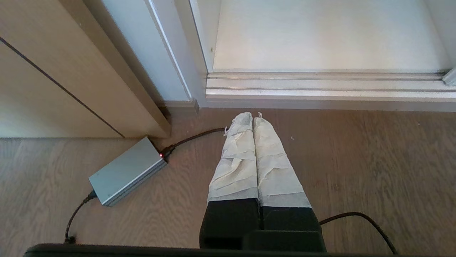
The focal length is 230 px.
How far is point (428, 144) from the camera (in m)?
0.711
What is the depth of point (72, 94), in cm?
54.7
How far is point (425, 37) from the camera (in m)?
0.791
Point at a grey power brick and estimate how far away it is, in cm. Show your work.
Position in the image: (126, 171)
Edges: (96, 194), (157, 150)
Size in the image = √((157 - 96)² + (194 - 150)²) = 75 px
Actual size ≈ 21.3 cm
Distance = focal length · actual size / size in the image = 230 · 21.3 / 75 = 65.3 cm
